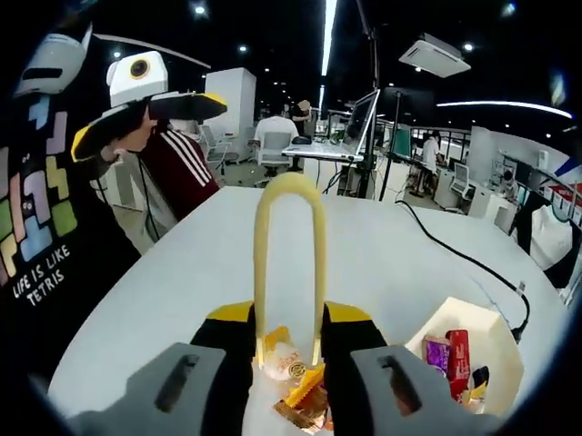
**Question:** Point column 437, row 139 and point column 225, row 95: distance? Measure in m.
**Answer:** 4.97 m

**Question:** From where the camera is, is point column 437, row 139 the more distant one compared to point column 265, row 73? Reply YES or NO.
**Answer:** NO

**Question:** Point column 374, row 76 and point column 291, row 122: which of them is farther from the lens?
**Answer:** point column 291, row 122

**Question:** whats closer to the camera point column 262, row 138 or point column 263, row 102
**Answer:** point column 262, row 138

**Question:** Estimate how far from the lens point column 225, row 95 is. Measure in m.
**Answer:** 3.89 m

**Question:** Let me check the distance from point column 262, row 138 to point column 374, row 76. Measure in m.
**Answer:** 2.18 m

